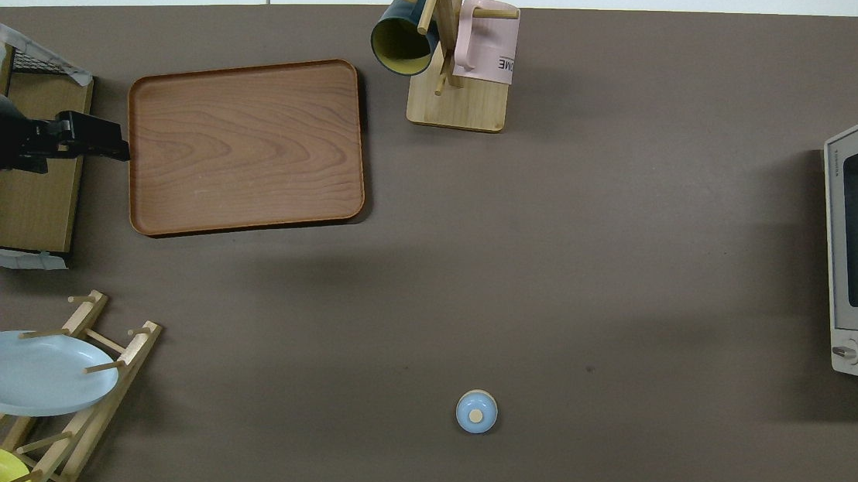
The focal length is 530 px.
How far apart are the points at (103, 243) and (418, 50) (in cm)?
59.4
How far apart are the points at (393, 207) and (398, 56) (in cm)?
23.6
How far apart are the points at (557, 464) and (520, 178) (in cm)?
45.6
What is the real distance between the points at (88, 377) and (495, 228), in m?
0.622
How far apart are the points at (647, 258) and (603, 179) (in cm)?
14.6
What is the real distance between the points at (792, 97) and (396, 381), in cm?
79.8
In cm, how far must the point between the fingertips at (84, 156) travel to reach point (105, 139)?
10.0
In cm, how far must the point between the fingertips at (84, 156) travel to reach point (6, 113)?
13.4
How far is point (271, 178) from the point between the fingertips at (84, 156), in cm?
29.2
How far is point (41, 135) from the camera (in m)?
0.473
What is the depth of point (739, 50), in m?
0.883
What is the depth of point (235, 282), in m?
0.844
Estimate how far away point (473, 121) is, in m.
0.859
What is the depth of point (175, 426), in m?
0.817
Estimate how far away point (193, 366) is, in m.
0.834
